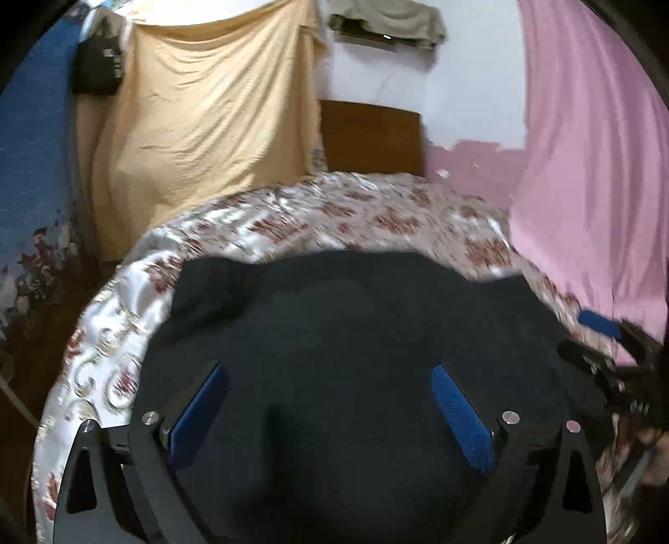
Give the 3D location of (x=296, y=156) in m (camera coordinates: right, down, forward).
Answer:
(-0.189, -0.748, 1.280)

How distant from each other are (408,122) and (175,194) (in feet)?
4.766

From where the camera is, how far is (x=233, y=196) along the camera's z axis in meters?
0.810

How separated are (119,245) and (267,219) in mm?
805

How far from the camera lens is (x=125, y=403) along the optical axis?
0.644ft

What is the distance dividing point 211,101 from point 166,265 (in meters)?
0.992

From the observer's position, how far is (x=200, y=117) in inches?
33.58

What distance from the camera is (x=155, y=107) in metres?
0.757

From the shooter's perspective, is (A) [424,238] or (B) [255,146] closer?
(A) [424,238]

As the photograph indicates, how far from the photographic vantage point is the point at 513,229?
0.676m

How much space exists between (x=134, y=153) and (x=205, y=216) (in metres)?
0.580

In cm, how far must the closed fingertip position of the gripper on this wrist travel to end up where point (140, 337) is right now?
29.2

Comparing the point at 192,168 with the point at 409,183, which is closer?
the point at 192,168

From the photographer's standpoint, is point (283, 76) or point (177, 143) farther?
point (283, 76)

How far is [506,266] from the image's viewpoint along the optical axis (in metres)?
0.528

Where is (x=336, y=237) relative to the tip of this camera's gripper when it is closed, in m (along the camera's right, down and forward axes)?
(0.013, -0.165, 0.481)

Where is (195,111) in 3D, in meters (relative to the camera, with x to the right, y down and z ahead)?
(-0.620, -0.821, 0.840)

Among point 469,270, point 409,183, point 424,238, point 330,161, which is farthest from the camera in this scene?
point 330,161

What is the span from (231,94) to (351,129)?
74.6 cm

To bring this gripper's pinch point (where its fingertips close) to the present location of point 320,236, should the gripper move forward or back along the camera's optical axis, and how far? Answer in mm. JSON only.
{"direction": "forward", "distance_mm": 477}

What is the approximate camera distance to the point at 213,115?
0.874 meters

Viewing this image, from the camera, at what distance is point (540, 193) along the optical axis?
610mm

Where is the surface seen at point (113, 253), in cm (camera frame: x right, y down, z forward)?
(-100.6, -17.7, 86.9)

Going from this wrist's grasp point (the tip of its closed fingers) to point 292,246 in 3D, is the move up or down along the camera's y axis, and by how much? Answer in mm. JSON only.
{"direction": "up", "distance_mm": 131}

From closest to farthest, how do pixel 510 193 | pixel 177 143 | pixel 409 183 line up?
pixel 177 143
pixel 510 193
pixel 409 183

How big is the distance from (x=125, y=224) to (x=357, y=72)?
1.572m

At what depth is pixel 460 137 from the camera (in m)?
1.177
